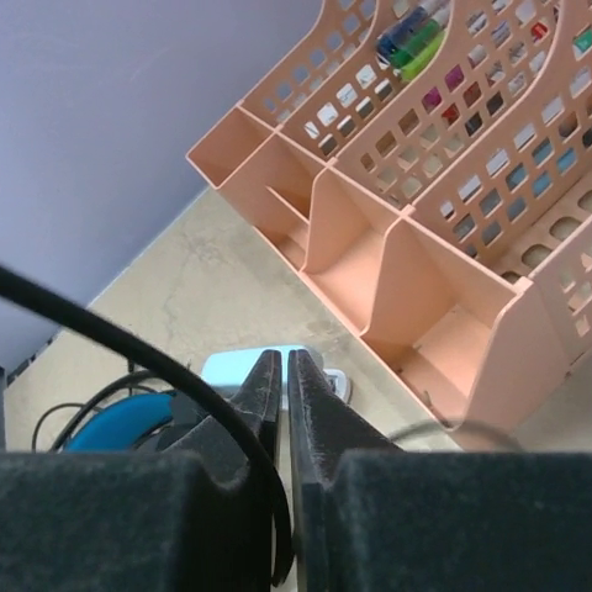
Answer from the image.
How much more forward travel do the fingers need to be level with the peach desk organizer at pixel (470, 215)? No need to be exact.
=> 15 cm along the approach axis.
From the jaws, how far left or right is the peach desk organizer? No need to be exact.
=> About 11 cm right, I think.
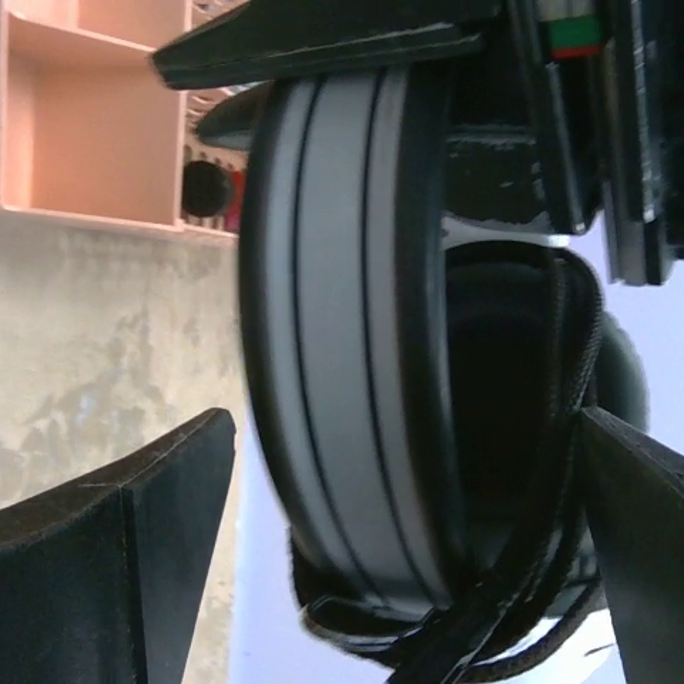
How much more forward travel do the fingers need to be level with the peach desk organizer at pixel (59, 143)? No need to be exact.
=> 21 cm along the approach axis.
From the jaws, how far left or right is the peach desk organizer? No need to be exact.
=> About 18 cm left, I think.
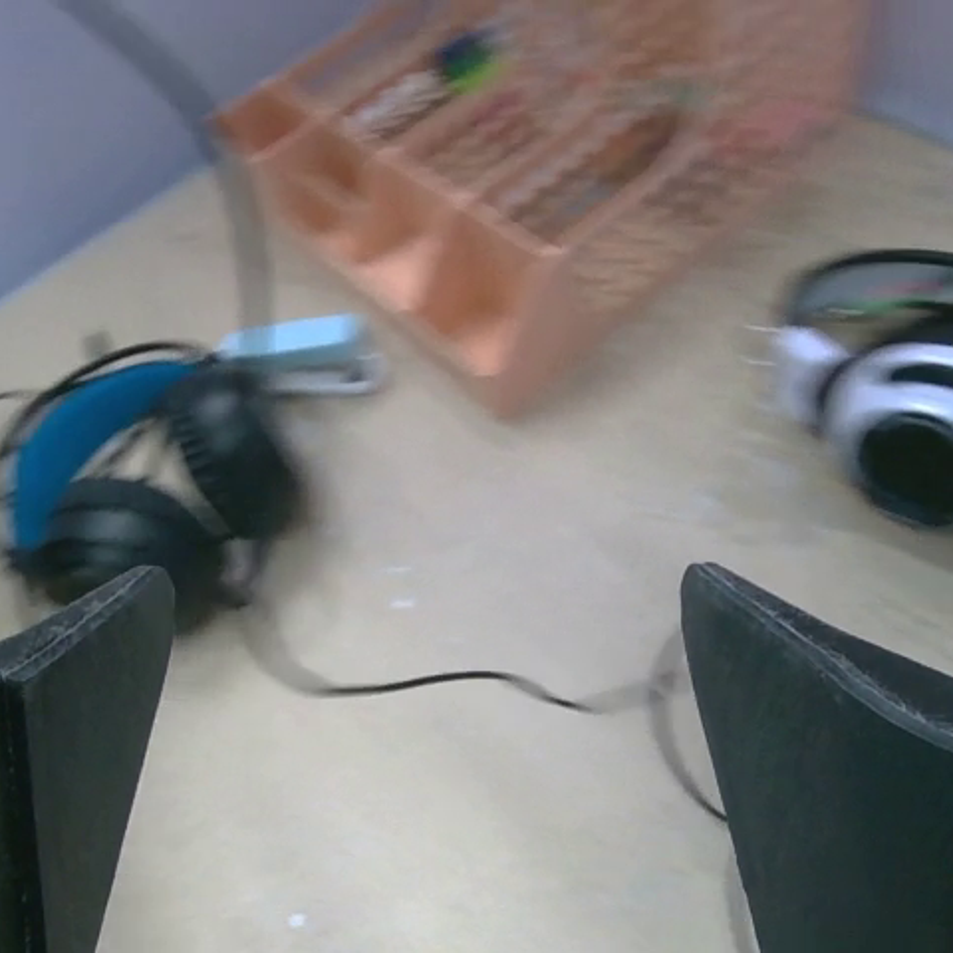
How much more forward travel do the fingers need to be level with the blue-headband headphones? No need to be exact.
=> 17 cm along the approach axis.
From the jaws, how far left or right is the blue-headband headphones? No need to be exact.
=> About 17 cm left, I think.
